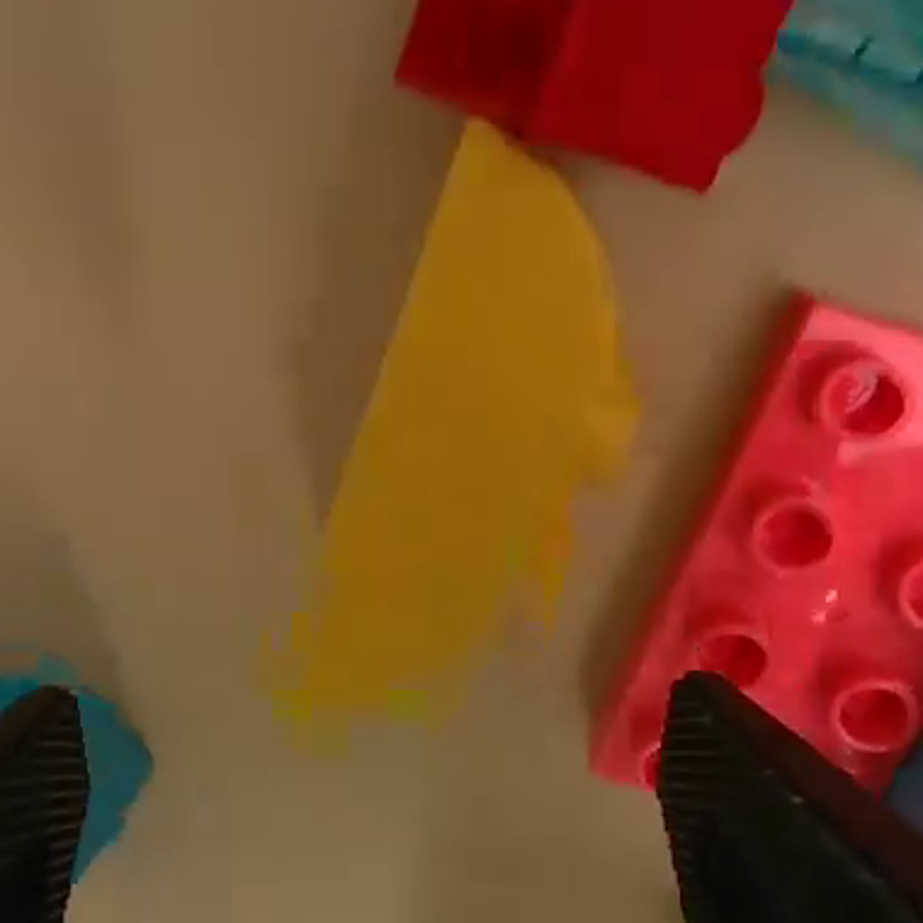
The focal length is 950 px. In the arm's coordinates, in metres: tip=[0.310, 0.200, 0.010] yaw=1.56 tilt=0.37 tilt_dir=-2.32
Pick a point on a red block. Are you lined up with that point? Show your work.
Red block: at (902, 470)
Where the gripper would land: (447, 592)
Gap right in the picture ≈ 0.051 m
Gap up in the picture ≈ 0.025 m
Picture right, in the arm's axes = (cos(yaw), sin(yaw)) = (cos(1.56), sin(1.56)) = (0.011, 1.000)
Picture up, in the arm's axes = (-sin(yaw), cos(yaw)) = (-1.000, 0.011)
Move = gap right × picture right + gap up × picture up = 0.051 × (0.011, 1.000) + 0.025 × (-1.000, 0.011) = (-0.024, 0.051) m
Goal = tip + move = (0.310, 0.200) + (-0.024, 0.051) = (0.286, 0.251) m
Length of the move = √((-0.024)² + 0.051²) = 0.056 m
Lined up (within 0.02 m)? 0.056 ≥ 0.02, so no
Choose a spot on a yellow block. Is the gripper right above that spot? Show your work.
Yellow block: at (504, 401)
Where the gripper would land: (447, 592)
Gap right in the picture ≈ 0.011 m
Gap up in the picture ≈ 0.032 m
Picture right, in the arm's axes = (cos(yaw), sin(yaw)) = (cos(1.56), sin(1.56)) = (0.011, 1.000)
Picture up, in the arm's axes = (-sin(yaw), cos(yaw)) = (-1.000, 0.011)
Move = gap right × picture right + gap up × picture up = 0.011 × (0.011, 1.000) + 0.032 × (-1.000, 0.011) = (-0.032, 0.011) m
Goal = tip + move = (0.310, 0.200) + (-0.032, 0.011) = (0.278, 0.211) m
Length of the move = √((-0.032)² + 0.011²) = 0.034 m
Lined up (within 0.02 m)? 0.034 ≥ 0.02, so no
